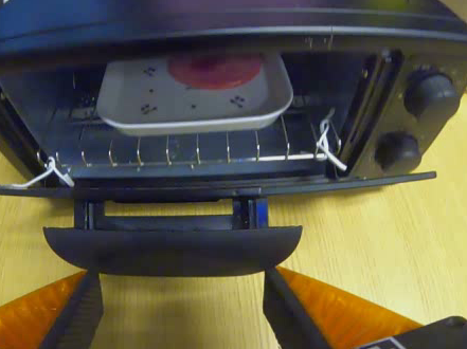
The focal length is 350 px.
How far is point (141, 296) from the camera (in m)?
0.239
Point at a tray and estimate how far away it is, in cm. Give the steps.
Position in the image: (191, 96)
Endpoints: (98, 99), (291, 88)
Apparent span = √((291 − 98)² + (99 − 88)²) = 193 px
Actual span ≈ 15.4 cm
Depth = focal length × actual span ÷ apparent span = 350 × 15.4 ÷ 193 = 27.9 cm
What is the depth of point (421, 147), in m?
0.209
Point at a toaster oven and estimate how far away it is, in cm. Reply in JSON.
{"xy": [228, 49], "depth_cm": 14.7}
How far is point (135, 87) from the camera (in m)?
0.284
